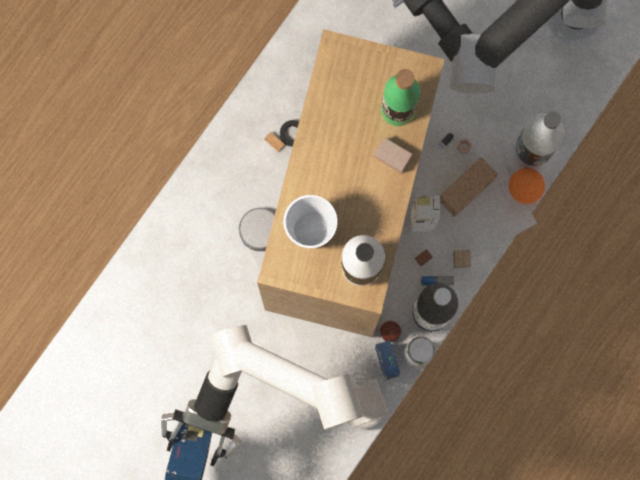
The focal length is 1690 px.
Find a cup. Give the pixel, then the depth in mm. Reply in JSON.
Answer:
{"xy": [310, 221], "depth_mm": 2913}

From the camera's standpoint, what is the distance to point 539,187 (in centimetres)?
334.5

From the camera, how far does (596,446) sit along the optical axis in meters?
3.962

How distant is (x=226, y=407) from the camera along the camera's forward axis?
297.1 cm

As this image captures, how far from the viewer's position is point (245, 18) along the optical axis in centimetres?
410.7

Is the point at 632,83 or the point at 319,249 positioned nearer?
the point at 319,249

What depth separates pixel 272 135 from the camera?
3.403 metres

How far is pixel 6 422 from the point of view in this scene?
131.37 inches

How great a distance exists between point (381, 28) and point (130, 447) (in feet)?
3.228

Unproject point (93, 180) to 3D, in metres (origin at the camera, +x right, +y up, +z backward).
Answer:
(-0.542, 0.142, -4.048)

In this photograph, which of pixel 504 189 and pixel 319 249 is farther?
pixel 504 189

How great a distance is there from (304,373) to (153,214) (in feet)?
2.389

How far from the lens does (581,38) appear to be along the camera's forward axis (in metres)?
3.416

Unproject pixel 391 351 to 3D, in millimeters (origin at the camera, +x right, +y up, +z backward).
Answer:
(138, -216, -3276)

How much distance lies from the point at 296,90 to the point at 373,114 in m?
0.517

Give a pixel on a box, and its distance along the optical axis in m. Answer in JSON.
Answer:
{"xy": [387, 360], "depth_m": 3.274}

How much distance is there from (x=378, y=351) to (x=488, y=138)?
50.0cm

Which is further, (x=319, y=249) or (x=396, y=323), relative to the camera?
(x=396, y=323)

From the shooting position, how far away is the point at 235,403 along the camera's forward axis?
131.64 inches
